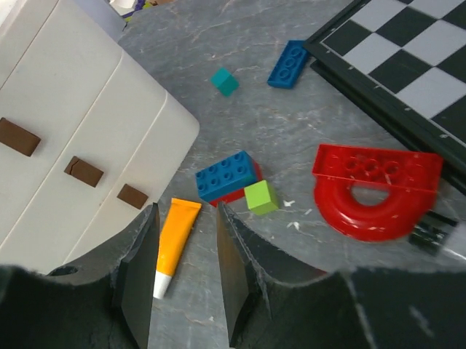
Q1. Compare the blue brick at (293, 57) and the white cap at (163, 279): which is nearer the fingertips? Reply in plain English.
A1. Of the white cap at (163, 279) and the blue brick at (293, 57), the fingertips are closer to the white cap.

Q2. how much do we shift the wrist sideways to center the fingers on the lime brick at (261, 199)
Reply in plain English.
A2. In the left-right direction, the lime brick at (261, 199) is displaced from the claw by 7.3 cm to the right.

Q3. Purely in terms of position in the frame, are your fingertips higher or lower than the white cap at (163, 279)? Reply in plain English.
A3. In the frame, the fingertips appear higher than the white cap at (163, 279).

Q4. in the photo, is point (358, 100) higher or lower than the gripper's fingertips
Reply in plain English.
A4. In the photo, point (358, 100) appears higher than the gripper's fingertips.

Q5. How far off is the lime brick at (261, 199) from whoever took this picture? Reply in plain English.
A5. The z-distance from the camera to the lime brick at (261, 199) is 31.5 cm.

